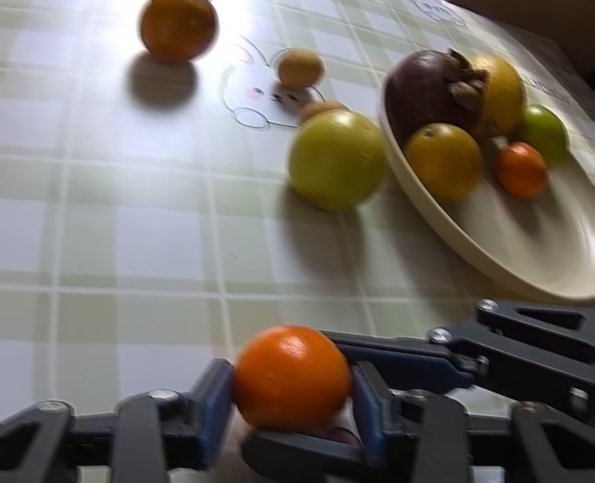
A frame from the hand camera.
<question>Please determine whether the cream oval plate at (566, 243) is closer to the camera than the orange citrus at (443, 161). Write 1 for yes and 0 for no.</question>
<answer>0</answer>
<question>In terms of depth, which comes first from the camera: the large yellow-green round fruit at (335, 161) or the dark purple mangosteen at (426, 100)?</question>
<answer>The large yellow-green round fruit.</answer>
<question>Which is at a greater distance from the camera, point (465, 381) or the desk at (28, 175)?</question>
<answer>The desk at (28, 175).</answer>
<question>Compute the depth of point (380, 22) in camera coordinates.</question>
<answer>41.4cm.</answer>
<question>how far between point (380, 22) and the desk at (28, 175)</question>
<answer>33.2cm.</answer>
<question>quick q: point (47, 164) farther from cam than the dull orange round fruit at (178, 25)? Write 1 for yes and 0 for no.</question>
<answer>0</answer>
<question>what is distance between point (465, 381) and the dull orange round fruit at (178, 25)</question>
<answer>21.6cm.</answer>
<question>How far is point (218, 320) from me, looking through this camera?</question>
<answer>19.1cm.</answer>
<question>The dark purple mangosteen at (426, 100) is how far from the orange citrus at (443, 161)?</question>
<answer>4.3cm.</answer>
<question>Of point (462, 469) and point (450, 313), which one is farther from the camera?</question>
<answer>Point (450, 313).</answer>
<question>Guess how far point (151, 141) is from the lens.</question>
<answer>23.0cm.</answer>
